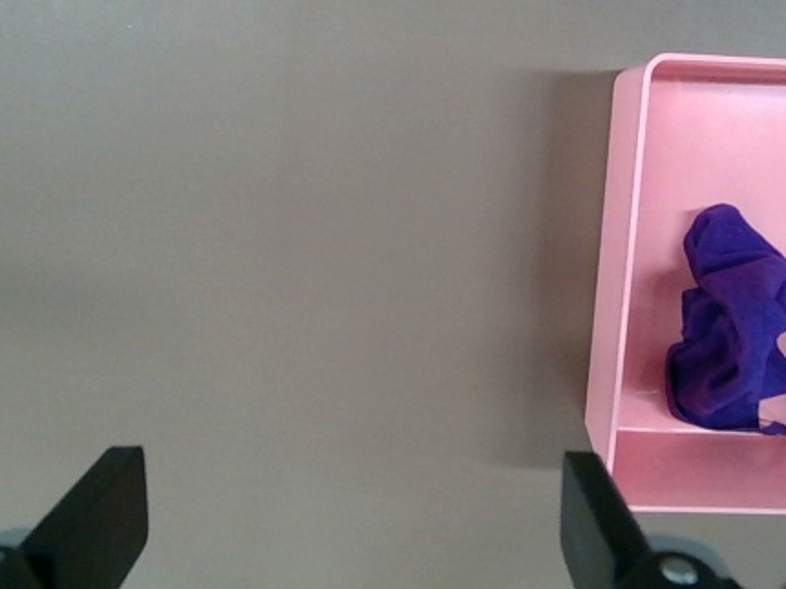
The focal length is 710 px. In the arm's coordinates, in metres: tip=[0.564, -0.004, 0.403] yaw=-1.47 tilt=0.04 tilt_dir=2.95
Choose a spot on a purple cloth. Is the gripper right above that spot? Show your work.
Purple cloth: at (726, 366)
Going straight down, the gripper lands at: (396, 204)
Error right in the image ≈ 0.240 m
Error up in the image ≈ -0.110 m
Image right, in the arm's axes = (cos(yaw), sin(yaw)) = (cos(-1.47), sin(-1.47)) = (0.101, -0.995)
Image up, in the arm's axes = (-sin(yaw), cos(yaw)) = (0.995, 0.101)
Move = error right * image right + error up * image up = 0.240 * (0.101, -0.995) + (-0.110) * (0.995, 0.101) = (-0.085, -0.250) m
Goal = tip + move = (0.564, -0.004) + (-0.085, -0.250) = (0.479, -0.254) m
Distance to move = sqrt((-0.085)^2 + (-0.250)^2) = 0.264 m
Lined up (within 0.02 m)? 0.264 >= 0.02, so no
